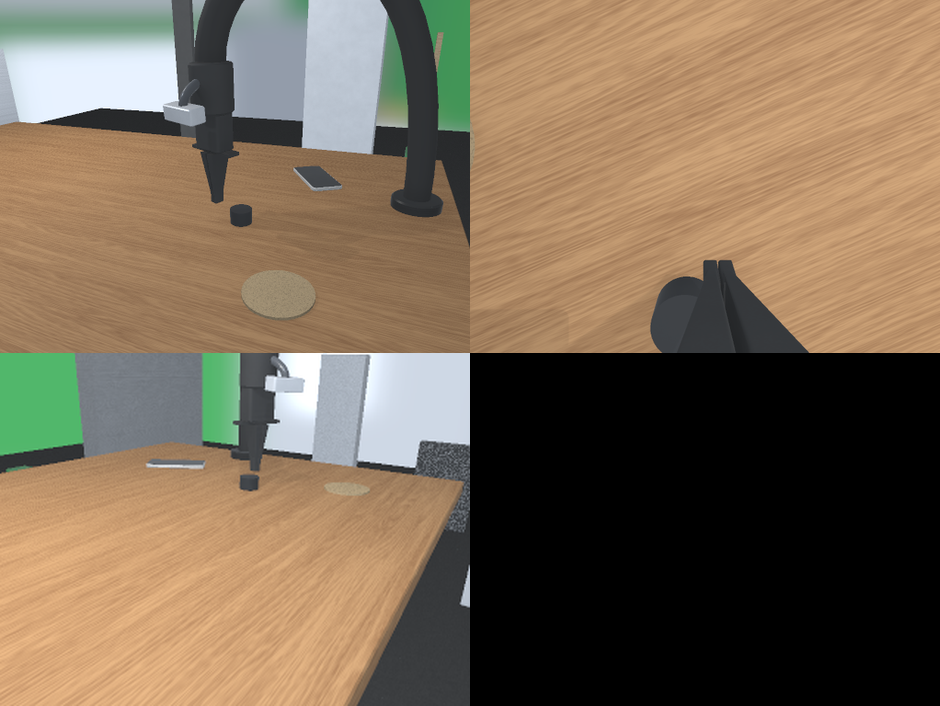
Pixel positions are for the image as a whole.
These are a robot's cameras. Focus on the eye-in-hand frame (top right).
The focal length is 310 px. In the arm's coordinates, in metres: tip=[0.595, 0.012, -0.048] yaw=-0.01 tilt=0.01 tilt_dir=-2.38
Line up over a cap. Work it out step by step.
Cap: pixel (673, 313)
Going straight down, the gripper lands at: (713, 246)
Error right in the picture ≈ -0.023 m
Error up in the picture ≈ -0.030 m
Picture right, in the arm's axes = (cos(yaw), sin(yaw)) = (cos(-0.01), sin(-0.01)) = (1.000, -0.010)
Picture up, in the arm's axes = (-sin(yaw), cos(yaw)) = (0.010, 1.000)
Move = error right × picture right + error up × picture up = -0.023 × (1.000, -0.010) + (-0.030) × (0.010, 1.000) = (-0.023, -0.030) m
New position = tip + move = (0.595, 0.012) + (-0.023, -0.030) = (0.572, -0.018) m
Distance to move = √((-0.023)² + (-0.030)²) = 0.038 m
Lined up before moving (within 0.02 m)? 0.038 ≥ 0.02, so no
